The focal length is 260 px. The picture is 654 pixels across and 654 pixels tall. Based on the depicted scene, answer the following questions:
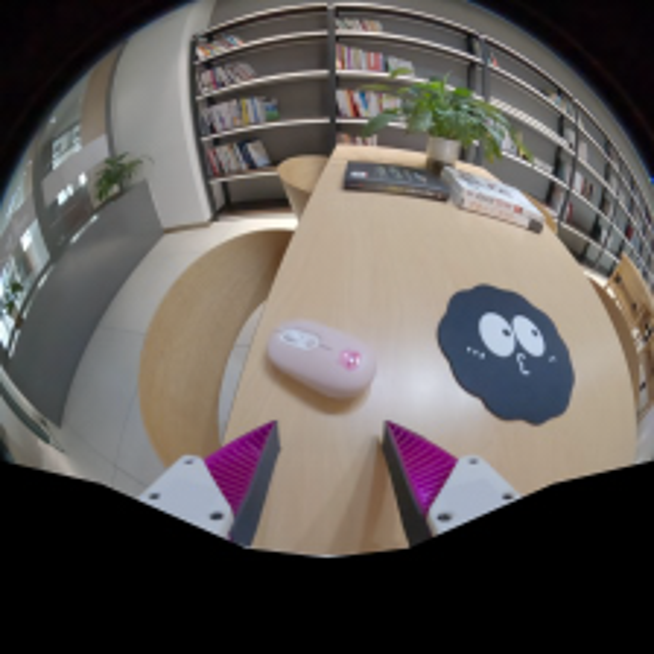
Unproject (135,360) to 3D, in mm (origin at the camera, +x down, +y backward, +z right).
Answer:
(199, -1156, -1110)

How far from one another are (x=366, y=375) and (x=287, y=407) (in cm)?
7.5

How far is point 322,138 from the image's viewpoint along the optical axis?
5.593 ft

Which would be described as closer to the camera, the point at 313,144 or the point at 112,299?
the point at 112,299

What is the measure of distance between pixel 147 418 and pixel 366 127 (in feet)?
2.639

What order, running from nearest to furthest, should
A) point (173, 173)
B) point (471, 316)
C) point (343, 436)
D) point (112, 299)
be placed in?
1. point (343, 436)
2. point (471, 316)
3. point (112, 299)
4. point (173, 173)

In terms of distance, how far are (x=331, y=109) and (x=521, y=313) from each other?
70.53 inches

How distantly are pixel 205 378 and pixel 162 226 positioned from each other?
8.070 feet

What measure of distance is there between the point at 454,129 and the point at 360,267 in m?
0.523

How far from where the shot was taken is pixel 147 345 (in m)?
0.276

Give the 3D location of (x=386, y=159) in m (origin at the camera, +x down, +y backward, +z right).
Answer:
(-0.591, -0.746, 0.209)

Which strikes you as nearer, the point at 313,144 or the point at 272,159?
the point at 313,144

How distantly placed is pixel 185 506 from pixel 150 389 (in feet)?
0.853

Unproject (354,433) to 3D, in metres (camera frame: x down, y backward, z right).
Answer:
(0.089, -0.199, 0.023)

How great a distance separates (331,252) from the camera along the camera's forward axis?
358mm

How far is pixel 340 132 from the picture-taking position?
159.9 cm

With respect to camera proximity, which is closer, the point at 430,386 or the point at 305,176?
the point at 430,386

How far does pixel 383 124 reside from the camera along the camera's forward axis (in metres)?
0.507

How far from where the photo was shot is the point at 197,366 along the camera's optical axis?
366 mm

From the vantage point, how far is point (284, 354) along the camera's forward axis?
22.4cm

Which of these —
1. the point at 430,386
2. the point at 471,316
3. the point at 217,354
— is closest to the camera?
the point at 430,386

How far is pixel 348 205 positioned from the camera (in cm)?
46.3

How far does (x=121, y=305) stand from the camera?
145.4cm
